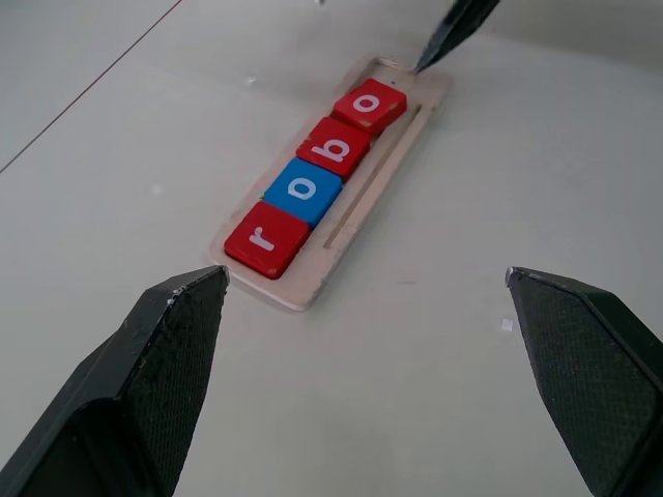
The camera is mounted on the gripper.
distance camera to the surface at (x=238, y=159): 22 centimetres.
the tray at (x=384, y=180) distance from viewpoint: 21 centimetres.
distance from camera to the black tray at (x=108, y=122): Not in frame.
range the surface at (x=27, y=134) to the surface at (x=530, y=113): 30 centimetres.
